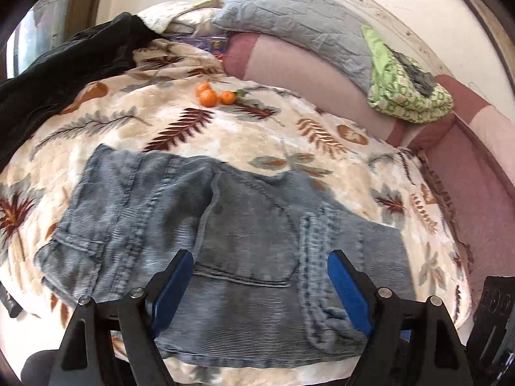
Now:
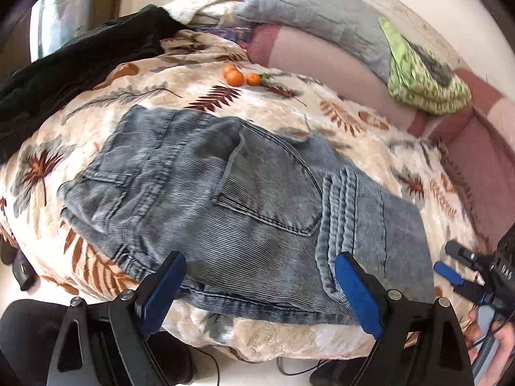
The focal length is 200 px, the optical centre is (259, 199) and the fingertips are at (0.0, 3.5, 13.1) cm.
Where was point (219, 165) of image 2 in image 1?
[192, 229]
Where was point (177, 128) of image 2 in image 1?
[144, 178]
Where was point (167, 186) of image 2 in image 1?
[141, 257]
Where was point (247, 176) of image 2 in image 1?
[222, 236]
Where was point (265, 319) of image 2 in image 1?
[249, 366]
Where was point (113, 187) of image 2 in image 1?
[86, 258]
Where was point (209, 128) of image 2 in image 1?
[178, 181]
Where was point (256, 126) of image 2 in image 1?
[231, 167]
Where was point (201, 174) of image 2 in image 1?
[173, 242]
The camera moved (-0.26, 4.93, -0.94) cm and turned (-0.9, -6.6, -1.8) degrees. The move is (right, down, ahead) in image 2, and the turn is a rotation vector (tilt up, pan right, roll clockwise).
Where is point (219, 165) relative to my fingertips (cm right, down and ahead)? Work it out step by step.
Same point in image 1: (192, 229)
Lens distortion: small
Without the rotation = (192, 229) rotated by (0.9, 6.6, 1.8) degrees = (216, 223)
Shift in y = 223 - 165 = 58 px
Pixels from centre = 223 - 199 = 24 px
Depth = (focal length * move down - pixels from centre * move ahead) / shift = (200 * 4.93 - 24 * (-0.94)) / 58 = (986 - (-22.56)) / 58 = 1008.56 / 58 = 17.4 cm
Right of the camera = (x - centre x) * depth / focal length = (219 - 259) * 17.4 / 200 = -3.5 cm
Down from the camera = (y - centre y) * depth / focal length = (165 - 199) * 17.4 / 200 = -3.0 cm
Offset = (right, down, depth) - fingertips = (-3.5, -3.0, 17.4) - (0.0, 3.5, 13.1) = (-3.5, -6.5, 4.3) cm
If I closed now, would that point be between the fingertips? no
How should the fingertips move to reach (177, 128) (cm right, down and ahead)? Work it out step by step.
Same point in image 1: (144, 178)
Lens distortion: too large to triangulate
Estimated depth ~ 19.1 cm
Right of the camera ~ -8.7 cm
Down from the camera ~ -7.5 cm
Offset = (right, down, depth) - fingertips = (-8.7, -7.5, 19.1) - (0.0, 3.5, 13.1) = (-8.7, -11.0, 6.0) cm
If I closed now, would that point be between the fingertips? no
